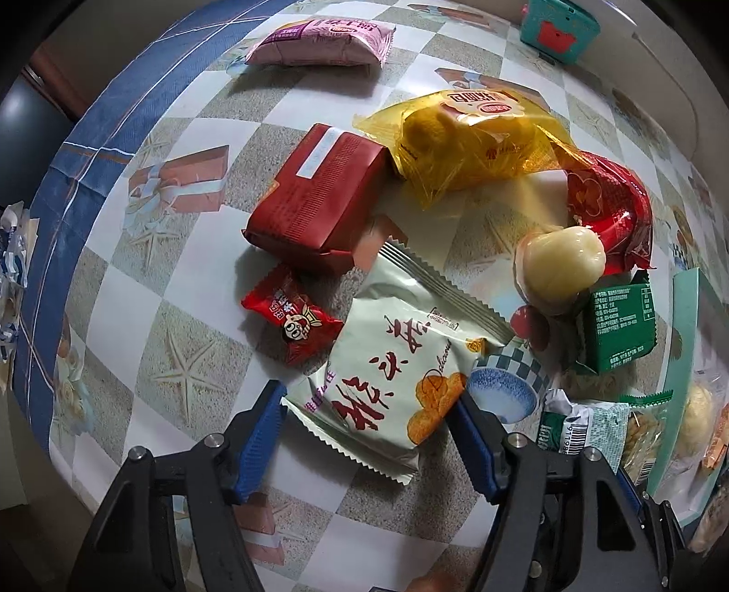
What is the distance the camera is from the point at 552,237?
0.109 m

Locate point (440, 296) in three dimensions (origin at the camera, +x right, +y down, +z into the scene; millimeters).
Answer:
(30, 0, 108)

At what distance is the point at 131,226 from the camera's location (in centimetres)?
13.5

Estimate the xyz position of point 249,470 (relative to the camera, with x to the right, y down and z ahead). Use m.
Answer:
(-0.035, 0.052, 0.067)

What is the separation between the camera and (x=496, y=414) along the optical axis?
4.52 inches

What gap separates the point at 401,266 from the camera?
11.2 cm

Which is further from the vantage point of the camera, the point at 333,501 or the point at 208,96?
the point at 208,96

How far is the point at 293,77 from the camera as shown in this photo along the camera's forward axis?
0.506ft

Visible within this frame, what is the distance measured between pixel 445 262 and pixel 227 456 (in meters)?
0.118

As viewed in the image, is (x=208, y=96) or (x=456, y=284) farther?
(x=208, y=96)

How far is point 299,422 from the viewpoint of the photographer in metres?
0.115

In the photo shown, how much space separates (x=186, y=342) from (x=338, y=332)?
3.19 inches

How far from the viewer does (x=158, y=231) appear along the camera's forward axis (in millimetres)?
133

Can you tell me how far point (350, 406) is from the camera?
0.098m

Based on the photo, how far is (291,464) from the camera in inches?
4.36

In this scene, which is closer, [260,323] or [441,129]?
[441,129]

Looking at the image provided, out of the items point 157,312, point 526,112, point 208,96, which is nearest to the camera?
point 526,112

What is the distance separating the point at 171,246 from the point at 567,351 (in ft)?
0.740

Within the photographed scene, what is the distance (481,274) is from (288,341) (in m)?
0.093

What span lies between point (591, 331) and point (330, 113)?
18.6cm

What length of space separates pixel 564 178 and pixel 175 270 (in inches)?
9.54

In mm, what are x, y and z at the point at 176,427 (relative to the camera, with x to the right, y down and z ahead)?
(-100, 68, 113)

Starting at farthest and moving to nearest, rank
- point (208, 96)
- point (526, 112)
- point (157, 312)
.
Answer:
point (208, 96)
point (157, 312)
point (526, 112)
